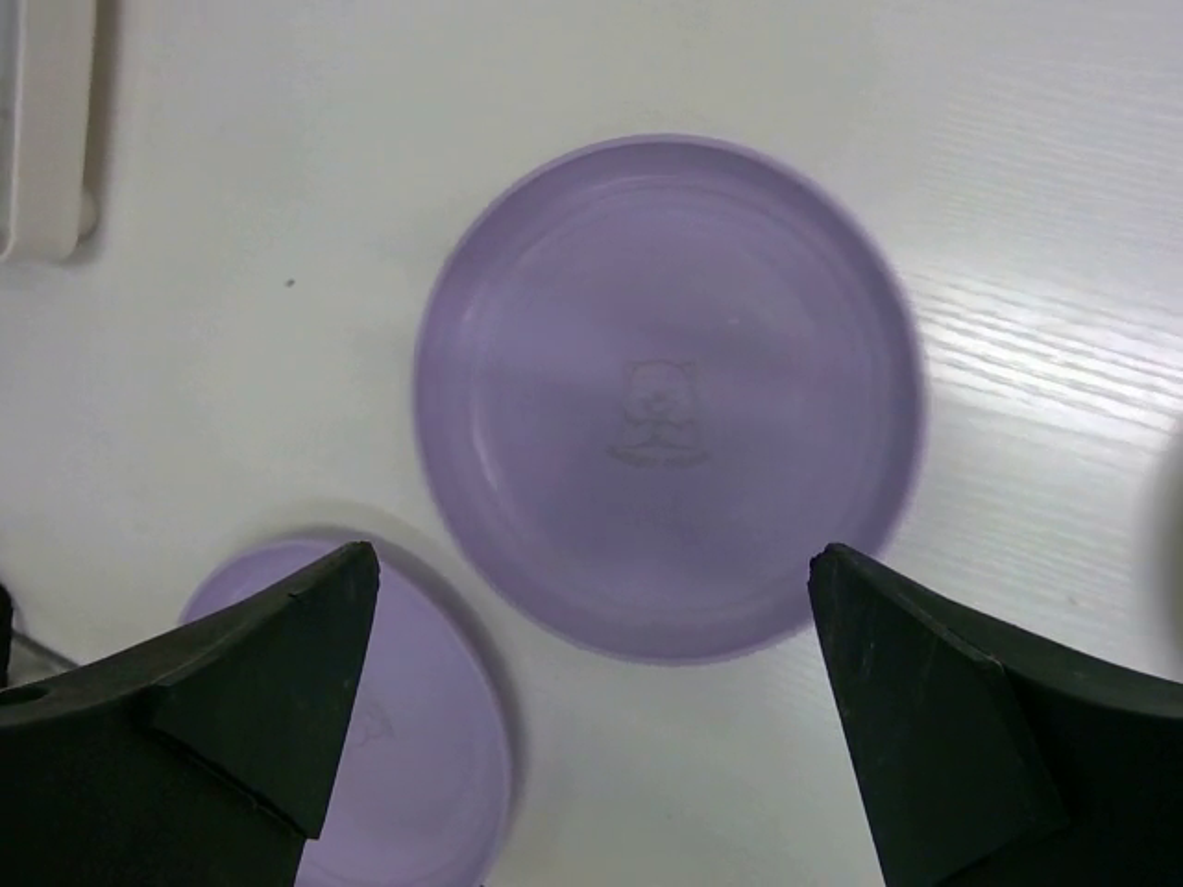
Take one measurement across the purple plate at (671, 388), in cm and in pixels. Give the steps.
Physical span ≈ 20.2 cm
Edges: (488, 579), (844, 214)
Span in the image = √((844 − 488)² + (579 − 214)²) = 510 px
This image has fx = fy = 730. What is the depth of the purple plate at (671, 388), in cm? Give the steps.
Distance = focal length × physical span / span in the image = 730 × 20.2 / 510 = 28.9 cm
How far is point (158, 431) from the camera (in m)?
0.389
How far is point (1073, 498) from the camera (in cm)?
25.2
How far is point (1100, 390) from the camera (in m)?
0.245
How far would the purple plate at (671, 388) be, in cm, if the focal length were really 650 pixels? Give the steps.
Distance = focal length × physical span / span in the image = 650 × 20.2 / 510 = 25.7 cm
